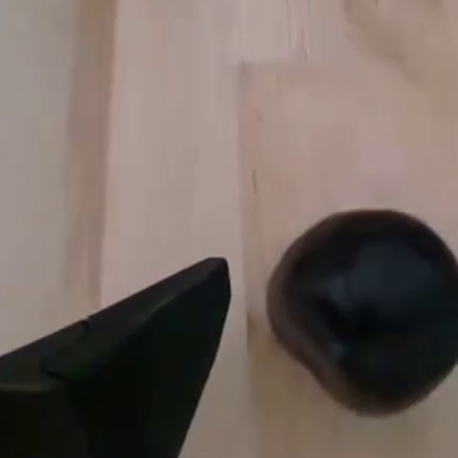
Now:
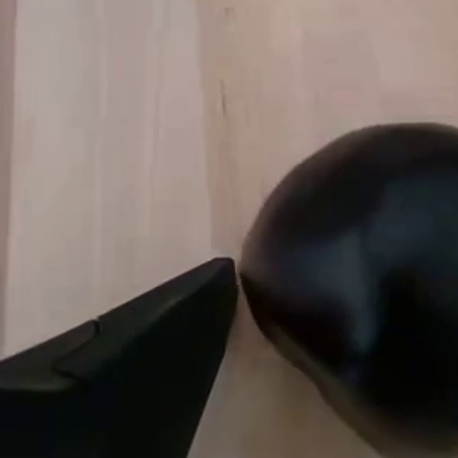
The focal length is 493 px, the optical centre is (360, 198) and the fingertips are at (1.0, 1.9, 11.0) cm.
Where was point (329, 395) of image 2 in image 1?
[321, 372]
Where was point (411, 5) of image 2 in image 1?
[390, 116]
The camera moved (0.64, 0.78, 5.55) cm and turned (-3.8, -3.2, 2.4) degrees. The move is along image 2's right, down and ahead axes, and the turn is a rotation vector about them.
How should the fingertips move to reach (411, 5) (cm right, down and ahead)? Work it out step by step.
Match in image 1: (390, 116)
Lens distortion: small
Corrected for the turn = (390, 116) rotated by (3.8, 3.2, -2.4) degrees = (414, 80)
Shift in y = 80 - 5 = 75 px
Pixels from centre = 80 - 198 = -118 px
Depth = (focal length * move down - pixels from centre * move ahead) / shift = (493 * 0.78 - (-118) * 5.55) / 75 = (384.54 - (-654.9)) / 75 = 1039.44 / 75 = 13.9 cm
Right of the camera = (x - centre x) * depth / focal length = (411 - 360) * 13.9 / 493 = 1.4 cm
Down from the camera = (y - centre y) * depth / focal length = (5 - 198) * 13.9 / 493 = -5.4 cm
Offset = (right, down, depth) - fingertips = (1.4, -5.4, 13.9) - (1.0, 1.9, 11.0) = (0.4, -7.3, 2.9) cm
Is that point where the fingertips would close? no
